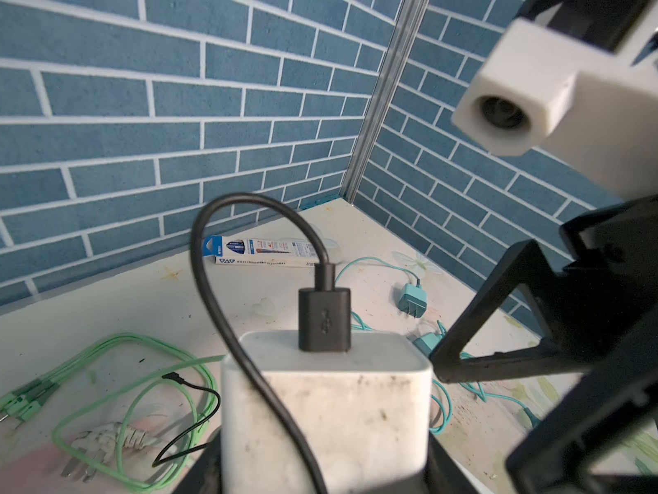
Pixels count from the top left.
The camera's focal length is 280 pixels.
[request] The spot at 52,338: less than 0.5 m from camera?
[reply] Yes.
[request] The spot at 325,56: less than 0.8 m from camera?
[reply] Yes.
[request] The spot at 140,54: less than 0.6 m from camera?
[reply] Yes.
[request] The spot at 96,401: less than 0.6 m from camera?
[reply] Yes.
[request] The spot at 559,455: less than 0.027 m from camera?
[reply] No.
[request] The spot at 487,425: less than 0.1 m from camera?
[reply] No.
